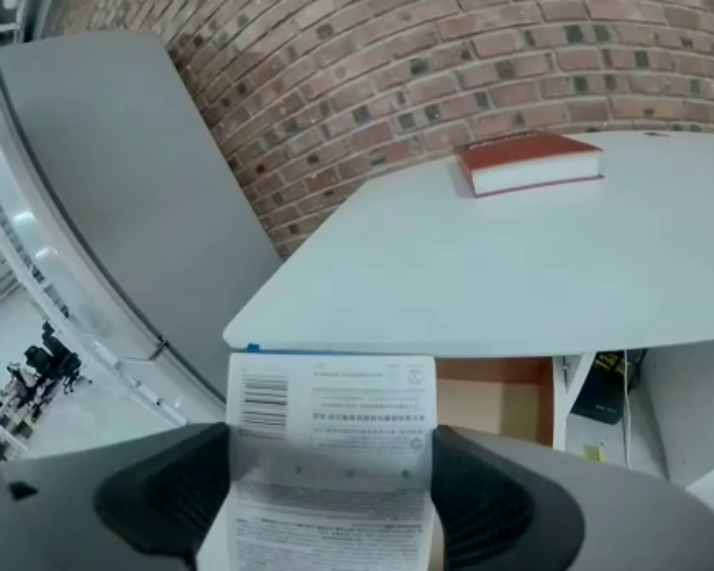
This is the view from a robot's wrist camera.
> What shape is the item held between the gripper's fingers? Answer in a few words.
Rectangular, like a box
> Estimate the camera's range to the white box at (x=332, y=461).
7.8 centimetres
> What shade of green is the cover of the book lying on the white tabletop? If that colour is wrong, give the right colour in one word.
Red
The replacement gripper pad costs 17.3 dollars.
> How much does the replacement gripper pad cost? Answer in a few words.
17.3 dollars
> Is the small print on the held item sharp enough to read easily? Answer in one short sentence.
No, the small print is too blurry to read easily.
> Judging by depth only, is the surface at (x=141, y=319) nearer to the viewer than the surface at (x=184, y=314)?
yes
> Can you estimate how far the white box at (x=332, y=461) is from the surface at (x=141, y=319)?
57.0 centimetres
